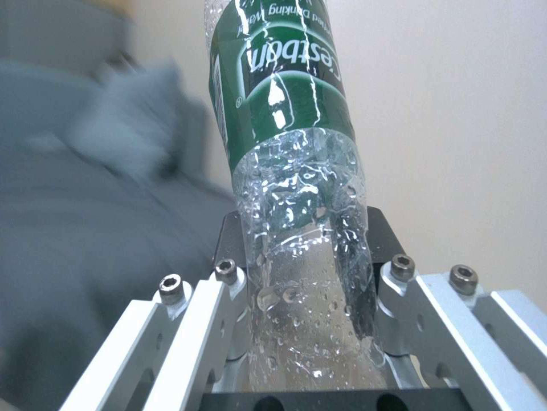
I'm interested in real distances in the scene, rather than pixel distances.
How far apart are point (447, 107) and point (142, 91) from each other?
1.085 metres

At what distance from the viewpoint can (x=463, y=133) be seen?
0.675m

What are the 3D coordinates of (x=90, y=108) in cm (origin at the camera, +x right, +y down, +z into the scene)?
(-86.4, -34.7, 129.7)

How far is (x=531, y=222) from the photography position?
24.04 inches

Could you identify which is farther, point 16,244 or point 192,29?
point 192,29

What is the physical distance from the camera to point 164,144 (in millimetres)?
1102

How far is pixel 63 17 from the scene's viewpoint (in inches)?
54.92

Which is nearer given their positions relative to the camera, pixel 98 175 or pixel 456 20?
pixel 456 20

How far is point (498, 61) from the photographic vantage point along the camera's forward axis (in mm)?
624

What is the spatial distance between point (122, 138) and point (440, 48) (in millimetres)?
1090

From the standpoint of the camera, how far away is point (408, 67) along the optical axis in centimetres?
73.8

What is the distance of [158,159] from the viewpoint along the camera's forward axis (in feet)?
3.524

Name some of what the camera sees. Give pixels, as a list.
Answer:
- green label [285, 86]

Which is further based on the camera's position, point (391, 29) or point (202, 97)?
point (202, 97)

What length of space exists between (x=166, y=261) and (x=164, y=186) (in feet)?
1.638

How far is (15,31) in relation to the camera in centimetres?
127.1

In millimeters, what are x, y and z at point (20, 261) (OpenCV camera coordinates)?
(-416, 66, 454)

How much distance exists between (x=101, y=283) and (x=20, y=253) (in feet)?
0.511
